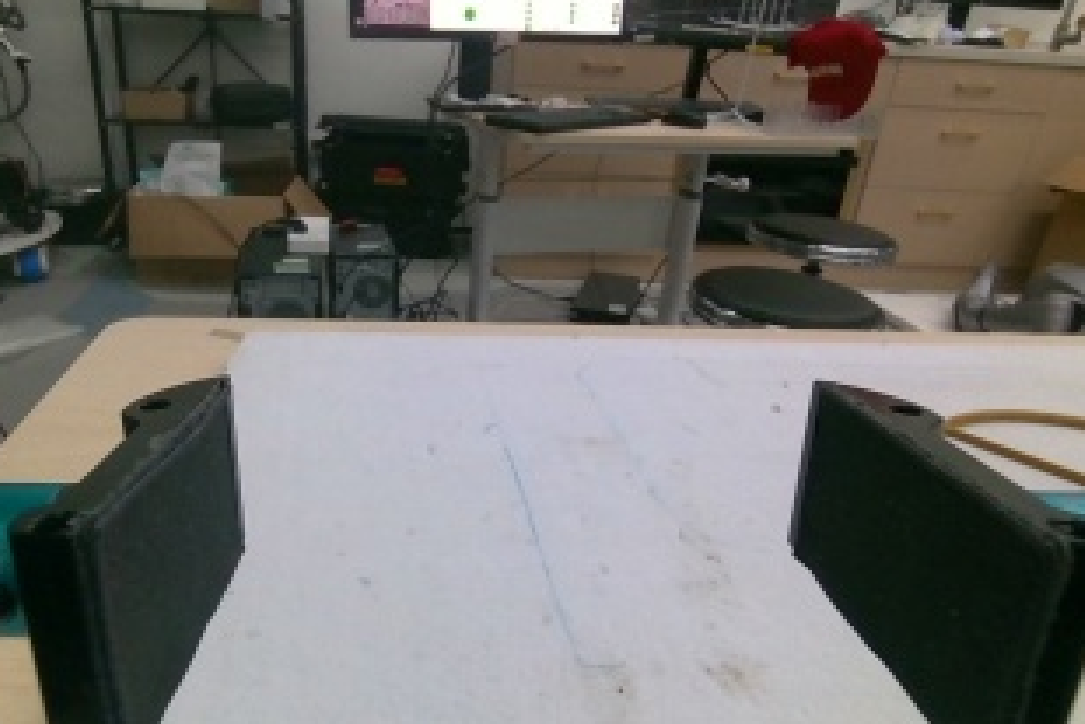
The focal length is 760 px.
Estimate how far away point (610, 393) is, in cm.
38.4
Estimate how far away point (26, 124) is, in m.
2.781
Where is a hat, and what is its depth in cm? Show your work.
Location: (838, 47)
Opposite edges: (821, 22), (863, 106)
Span in the image = sqrt((863 - 821)^2 + (106 - 22)^2) = 94 px
True span ≈ 19.9 cm
Distance from the camera = focal length * true span / span in the image = 760 * 19.9 / 94 = 160.9 cm
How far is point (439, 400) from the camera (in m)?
0.370
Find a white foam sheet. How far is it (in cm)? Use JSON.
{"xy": [530, 624], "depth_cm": 23.2}
